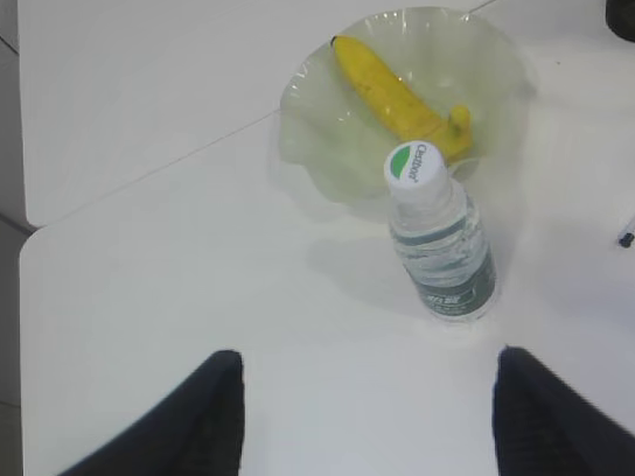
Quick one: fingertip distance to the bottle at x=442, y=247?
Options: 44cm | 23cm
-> 23cm
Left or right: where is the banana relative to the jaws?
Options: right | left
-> right
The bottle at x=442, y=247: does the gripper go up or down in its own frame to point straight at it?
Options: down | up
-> down
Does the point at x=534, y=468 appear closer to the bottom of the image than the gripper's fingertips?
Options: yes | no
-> yes
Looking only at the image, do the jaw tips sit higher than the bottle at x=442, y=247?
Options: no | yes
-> no
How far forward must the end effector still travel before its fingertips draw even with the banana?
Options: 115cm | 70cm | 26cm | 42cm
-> 42cm
